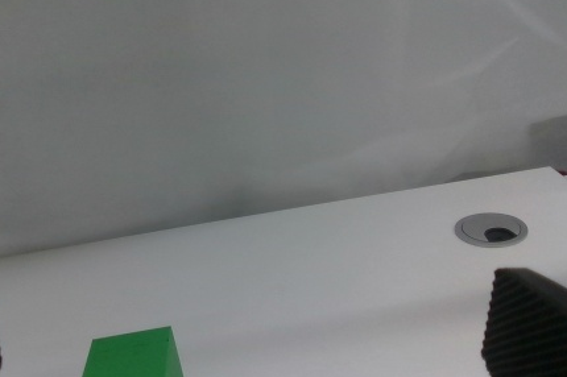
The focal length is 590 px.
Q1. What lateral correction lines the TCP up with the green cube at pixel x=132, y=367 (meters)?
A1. left by 0.055 meters

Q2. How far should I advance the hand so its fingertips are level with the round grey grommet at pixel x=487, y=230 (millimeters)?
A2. 356 millimeters

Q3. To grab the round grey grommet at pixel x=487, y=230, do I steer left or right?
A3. right

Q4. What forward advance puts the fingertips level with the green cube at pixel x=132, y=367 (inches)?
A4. 6.7 inches

